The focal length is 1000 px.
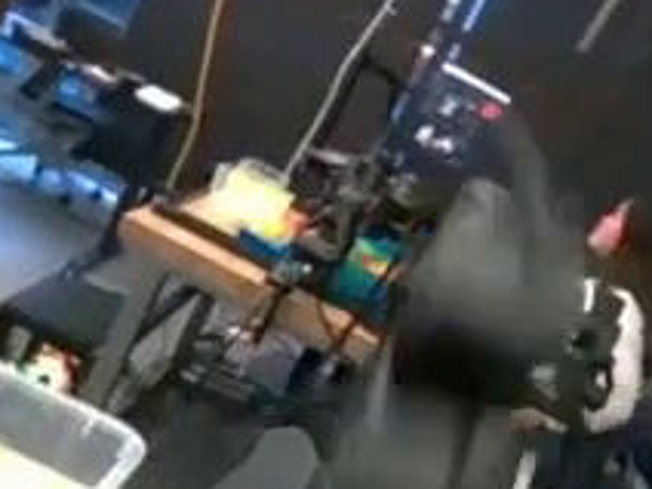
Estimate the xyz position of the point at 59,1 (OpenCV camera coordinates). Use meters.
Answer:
(-1.083, -0.990, 4.238)

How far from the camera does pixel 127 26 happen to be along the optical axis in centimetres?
421.9

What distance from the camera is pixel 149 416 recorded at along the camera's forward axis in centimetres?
274.0

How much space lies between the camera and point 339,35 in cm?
410.2

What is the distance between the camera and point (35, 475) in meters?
0.754

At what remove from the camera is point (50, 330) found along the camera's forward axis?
2.293 m

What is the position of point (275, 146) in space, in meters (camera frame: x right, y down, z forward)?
(-0.199, -0.395, 4.121)

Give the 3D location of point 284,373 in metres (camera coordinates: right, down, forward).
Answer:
(-0.126, 0.409, 3.129)

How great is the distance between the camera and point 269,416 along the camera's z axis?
9.802 feet

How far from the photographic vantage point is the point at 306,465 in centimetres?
9.3

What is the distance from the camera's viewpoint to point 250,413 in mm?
2993

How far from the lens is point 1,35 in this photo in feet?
13.431
